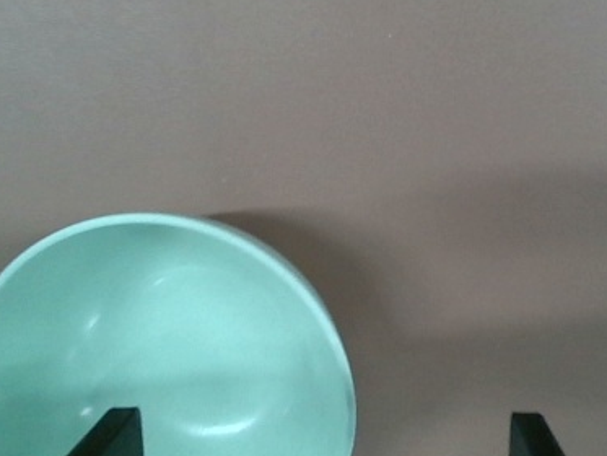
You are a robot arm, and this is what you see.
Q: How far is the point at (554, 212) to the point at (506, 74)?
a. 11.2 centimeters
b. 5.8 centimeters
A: b
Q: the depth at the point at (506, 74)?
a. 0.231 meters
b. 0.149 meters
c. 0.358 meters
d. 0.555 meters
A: a
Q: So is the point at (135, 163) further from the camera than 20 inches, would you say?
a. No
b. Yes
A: a
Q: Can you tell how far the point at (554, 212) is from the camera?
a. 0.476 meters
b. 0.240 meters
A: b
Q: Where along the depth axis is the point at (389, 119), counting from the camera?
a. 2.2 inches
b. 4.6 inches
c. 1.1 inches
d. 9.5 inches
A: d
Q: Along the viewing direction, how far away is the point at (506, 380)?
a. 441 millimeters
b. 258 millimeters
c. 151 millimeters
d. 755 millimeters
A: b
